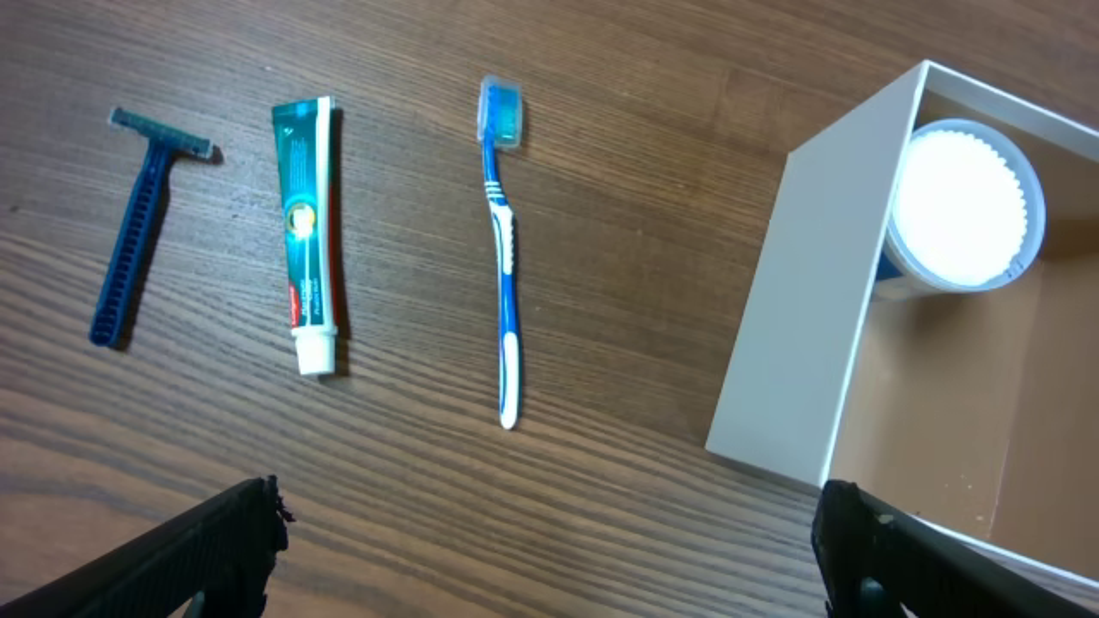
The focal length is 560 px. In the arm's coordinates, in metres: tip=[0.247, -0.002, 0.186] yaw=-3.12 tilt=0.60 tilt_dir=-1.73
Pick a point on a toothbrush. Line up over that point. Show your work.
Toothbrush: pixel (502, 93)
Going straight down, the gripper lands at: (497, 425)
Gap right in the image ≈ -0.002 m
Gap up in the image ≈ 0.178 m
Image right, in the arm's axes = (cos(yaw), sin(yaw)) = (cos(-3.12), sin(-3.12)) = (-1.000, -0.022)
Image up, in the arm's axes = (-sin(yaw), cos(yaw)) = (0.022, -1.000)
Move = gap right × image right + gap up × image up = -0.002 × (-1.000, -0.022) + 0.178 × (0.022, -1.000) = (0.006, -0.178) m
Goal = tip + move = (0.247, -0.002) + (0.006, -0.178) = (0.253, -0.180) m
Length of the move = √(0.006² + (-0.178)²) = 0.178 m
Lined up to begin with (within 0.02 m)? 0.178 ≥ 0.02, so no
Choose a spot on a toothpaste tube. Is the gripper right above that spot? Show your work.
Toothpaste tube: pixel (303, 119)
Going straight down, the gripper lands at: (497, 425)
Gap right in the image ≈ -0.105 m
Gap up in the image ≈ 0.156 m
Image right, in the arm's axes = (cos(yaw), sin(yaw)) = (cos(-3.12), sin(-3.12)) = (-1.000, -0.022)
Image up, in the arm's axes = (-sin(yaw), cos(yaw)) = (0.022, -1.000)
Move = gap right × image right + gap up × image up = -0.105 × (-1.000, -0.022) + 0.156 × (0.022, -1.000) = (0.108, -0.154) m
Goal = tip + move = (0.247, -0.002) + (0.108, -0.154) = (0.355, -0.156) m
Length of the move = √(0.108² + (-0.154)²) = 0.188 m
Lined up (within 0.02 m)? 0.188 ≥ 0.02, so no
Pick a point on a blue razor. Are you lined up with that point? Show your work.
Blue razor: pixel (169, 143)
Going straight down, the gripper lands at: (497, 425)
Gap right in the image ≈ -0.170 m
Gap up in the image ≈ 0.140 m
Image right, in the arm's axes = (cos(yaw), sin(yaw)) = (cos(-3.12), sin(-3.12)) = (-1.000, -0.022)
Image up, in the arm's axes = (-sin(yaw), cos(yaw)) = (0.022, -1.000)
Move = gap right × image right + gap up × image up = -0.170 × (-1.000, -0.022) + 0.140 × (0.022, -1.000) = (0.173, -0.136) m
Goal = tip + move = (0.247, -0.002) + (0.173, -0.136) = (0.420, -0.138) m
Length of the move = √(0.173² + (-0.136)²) = 0.220 m
Lined up (within 0.02 m)? 0.220 ≥ 0.02, so no
